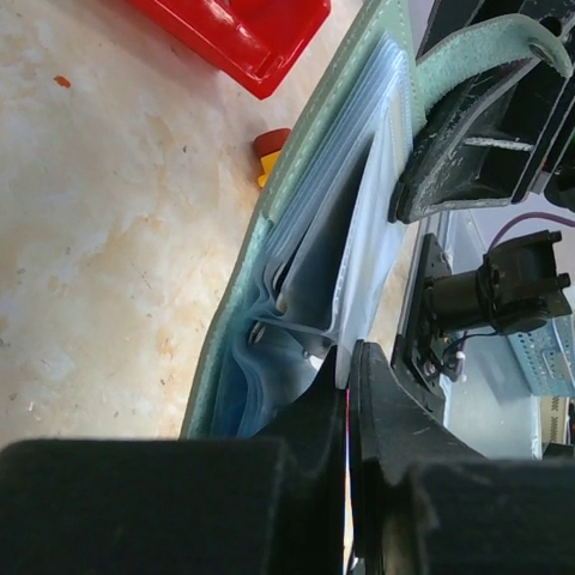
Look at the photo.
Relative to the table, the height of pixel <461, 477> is 7.3 inches.
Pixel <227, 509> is 6.8 inches above the table.
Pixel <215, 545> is 6.8 inches above the table.
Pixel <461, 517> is 7.3 inches above the table.
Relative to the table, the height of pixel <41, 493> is 6.4 inches.
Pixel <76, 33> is 0.0 inches above the table.
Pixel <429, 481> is 7.2 inches above the table.
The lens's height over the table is 7.7 inches.
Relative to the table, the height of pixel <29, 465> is 6.3 inches.
